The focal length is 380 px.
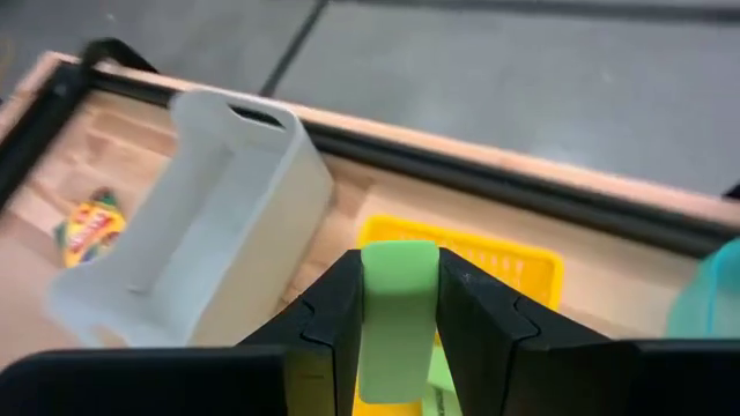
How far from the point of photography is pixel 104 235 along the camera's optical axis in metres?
0.368

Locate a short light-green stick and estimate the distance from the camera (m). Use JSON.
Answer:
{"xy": [399, 303], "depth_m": 0.096}

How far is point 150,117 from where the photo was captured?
1.438ft

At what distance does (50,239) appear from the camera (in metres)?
0.407

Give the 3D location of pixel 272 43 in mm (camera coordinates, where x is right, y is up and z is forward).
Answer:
(-450, 756, 1754)

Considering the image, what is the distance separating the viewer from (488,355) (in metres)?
0.070

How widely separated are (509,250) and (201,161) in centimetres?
27.0

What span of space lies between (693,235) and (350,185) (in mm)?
225

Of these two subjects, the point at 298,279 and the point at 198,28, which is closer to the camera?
the point at 298,279

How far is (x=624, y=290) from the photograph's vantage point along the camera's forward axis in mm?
221

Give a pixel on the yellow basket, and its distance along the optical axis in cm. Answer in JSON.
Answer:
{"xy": [520, 268], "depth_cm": 21.0}

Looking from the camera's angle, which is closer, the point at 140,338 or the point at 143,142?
the point at 140,338

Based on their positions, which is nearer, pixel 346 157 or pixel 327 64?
pixel 346 157

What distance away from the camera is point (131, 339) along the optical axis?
261mm

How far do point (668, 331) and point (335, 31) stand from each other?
169.4 cm

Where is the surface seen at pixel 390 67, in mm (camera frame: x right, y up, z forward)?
(86, 537, 1471)

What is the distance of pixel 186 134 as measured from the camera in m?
0.316

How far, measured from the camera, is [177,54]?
76.95 inches

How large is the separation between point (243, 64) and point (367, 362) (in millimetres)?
1886
